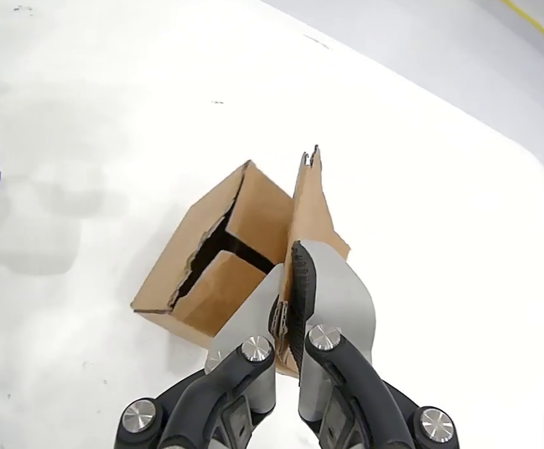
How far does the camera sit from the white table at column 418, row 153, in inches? 13.1 inches
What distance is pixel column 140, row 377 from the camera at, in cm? 19.5 centimetres
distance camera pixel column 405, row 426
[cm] 5.9 centimetres
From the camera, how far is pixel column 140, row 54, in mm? 283 millimetres
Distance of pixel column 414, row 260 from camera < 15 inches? yes
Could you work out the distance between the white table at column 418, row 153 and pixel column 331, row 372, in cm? 31.6 centimetres
